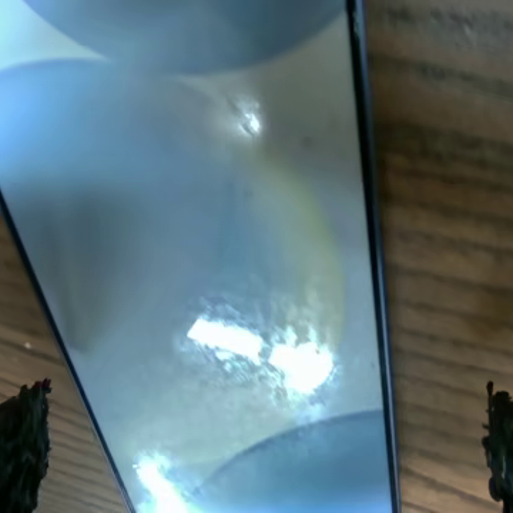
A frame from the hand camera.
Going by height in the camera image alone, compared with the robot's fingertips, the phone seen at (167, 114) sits higher.
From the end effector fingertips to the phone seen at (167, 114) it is 0.06 metres.
